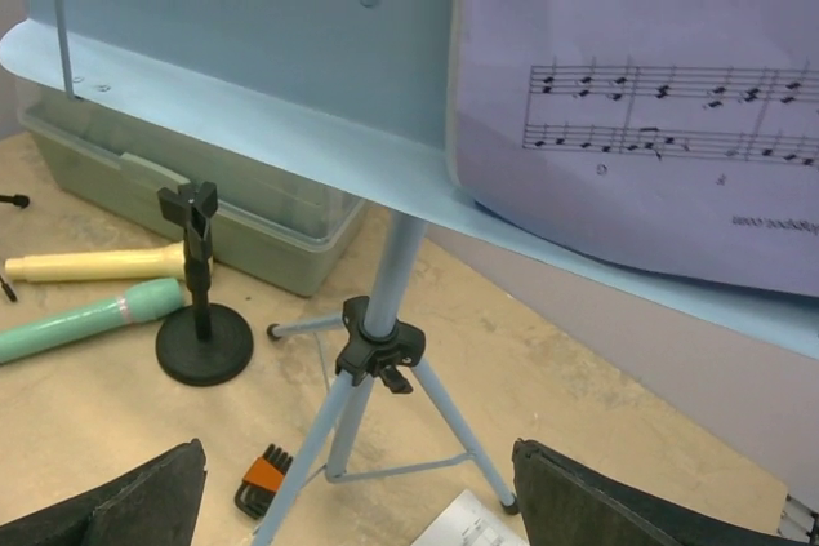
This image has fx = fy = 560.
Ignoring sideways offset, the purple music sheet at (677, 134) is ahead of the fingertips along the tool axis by 5 centimetres.
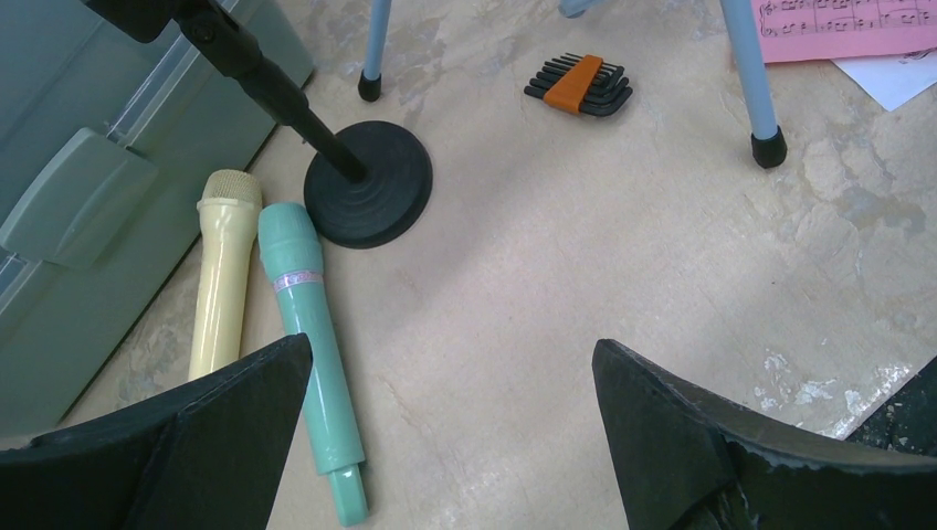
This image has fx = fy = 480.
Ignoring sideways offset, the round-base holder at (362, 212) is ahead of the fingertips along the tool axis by 20 centimetres.
